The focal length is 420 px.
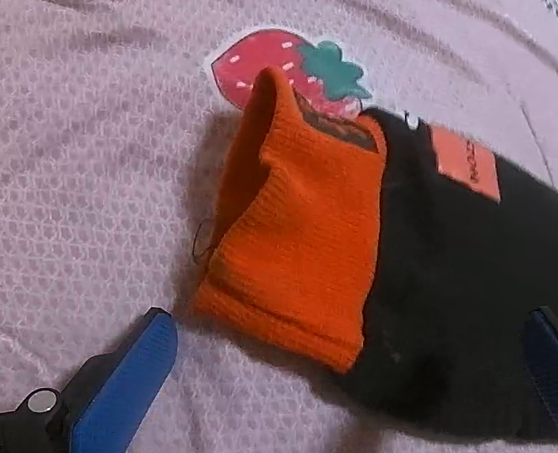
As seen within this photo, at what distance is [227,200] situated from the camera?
0.413 ft

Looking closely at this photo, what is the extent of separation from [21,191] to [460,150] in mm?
173

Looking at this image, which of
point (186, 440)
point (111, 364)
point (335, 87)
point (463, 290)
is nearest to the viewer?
point (111, 364)

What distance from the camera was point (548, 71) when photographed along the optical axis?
0.254m

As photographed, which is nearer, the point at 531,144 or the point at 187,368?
the point at 187,368

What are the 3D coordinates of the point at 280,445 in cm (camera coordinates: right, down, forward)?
(-0.2, 6.6, 11.6)

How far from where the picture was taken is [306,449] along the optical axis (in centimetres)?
11.8

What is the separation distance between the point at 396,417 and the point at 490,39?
0.238 m

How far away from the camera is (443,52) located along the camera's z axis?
208 mm

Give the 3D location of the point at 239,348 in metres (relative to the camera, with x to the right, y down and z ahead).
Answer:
(-0.012, 0.036, 0.122)

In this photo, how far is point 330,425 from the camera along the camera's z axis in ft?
0.401

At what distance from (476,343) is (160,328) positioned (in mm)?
106

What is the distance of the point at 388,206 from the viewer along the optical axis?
14.0 centimetres

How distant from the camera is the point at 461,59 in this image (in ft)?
0.693

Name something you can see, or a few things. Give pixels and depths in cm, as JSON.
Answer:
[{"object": "orange cuff", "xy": [297, 228], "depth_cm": 11.8}]

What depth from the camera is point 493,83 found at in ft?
0.714

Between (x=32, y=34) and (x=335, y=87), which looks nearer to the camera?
(x=32, y=34)
